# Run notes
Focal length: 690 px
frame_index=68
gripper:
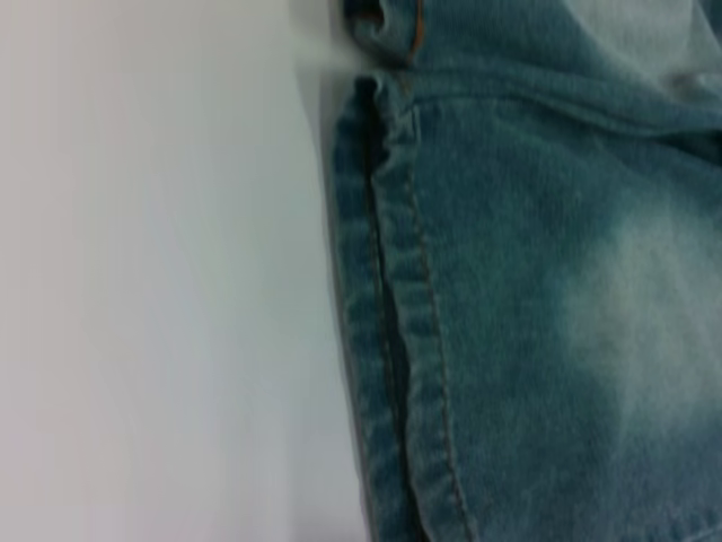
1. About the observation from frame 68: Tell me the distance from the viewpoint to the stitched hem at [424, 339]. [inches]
8.4 inches
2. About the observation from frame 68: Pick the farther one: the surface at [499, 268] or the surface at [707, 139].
the surface at [707, 139]
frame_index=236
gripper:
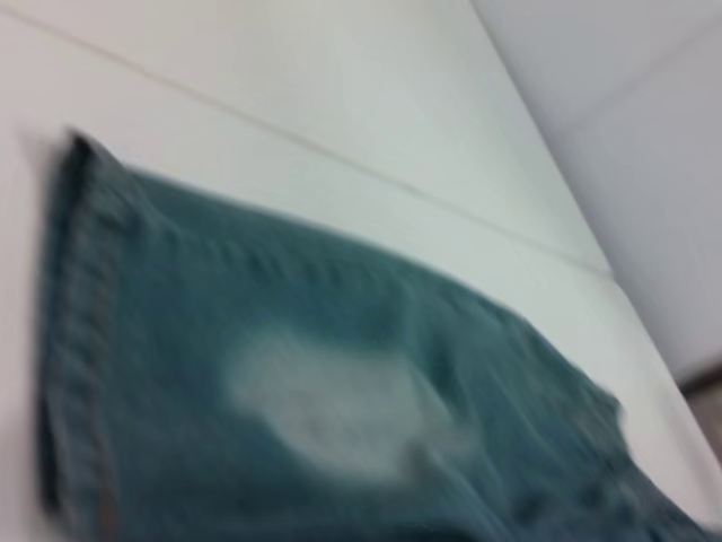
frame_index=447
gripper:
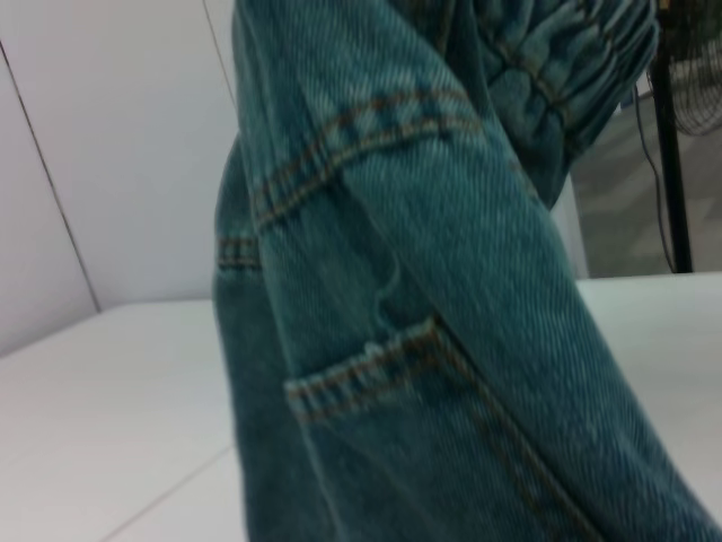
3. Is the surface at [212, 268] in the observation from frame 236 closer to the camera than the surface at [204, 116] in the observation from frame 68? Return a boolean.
false
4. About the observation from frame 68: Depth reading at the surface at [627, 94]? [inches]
10.4 inches
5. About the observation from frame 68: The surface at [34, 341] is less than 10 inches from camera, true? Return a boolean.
true
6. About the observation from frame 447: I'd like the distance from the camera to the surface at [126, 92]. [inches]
35.6 inches
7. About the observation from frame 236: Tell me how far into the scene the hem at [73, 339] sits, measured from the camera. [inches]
10.5 inches
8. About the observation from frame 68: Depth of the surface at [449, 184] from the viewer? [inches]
9.0 inches
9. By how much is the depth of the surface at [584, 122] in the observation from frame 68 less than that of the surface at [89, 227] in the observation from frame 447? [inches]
29.7 inches
